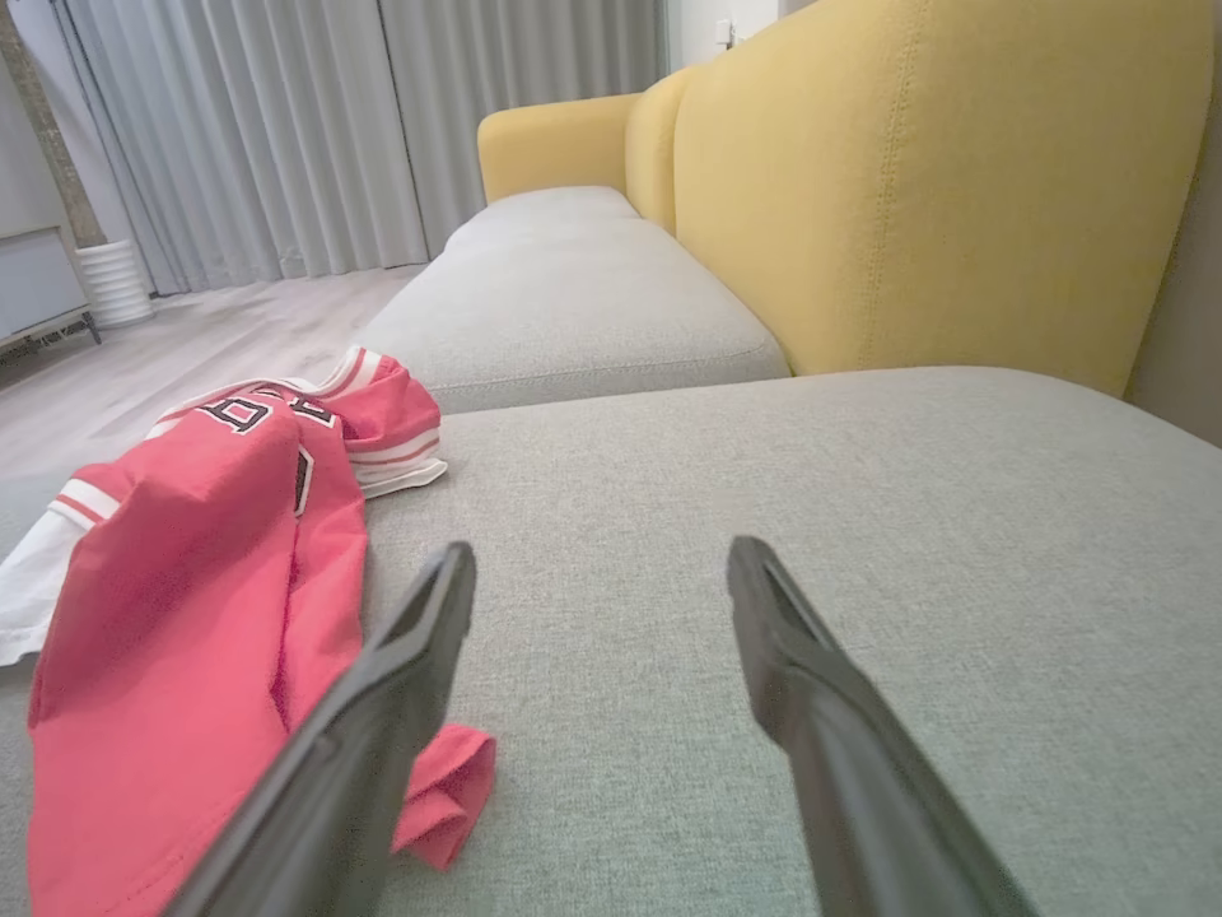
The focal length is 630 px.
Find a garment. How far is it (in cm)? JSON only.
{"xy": [196, 562], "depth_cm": 24.7}
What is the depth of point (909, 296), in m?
0.578
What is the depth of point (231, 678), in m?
0.198
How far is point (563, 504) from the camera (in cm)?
32.4
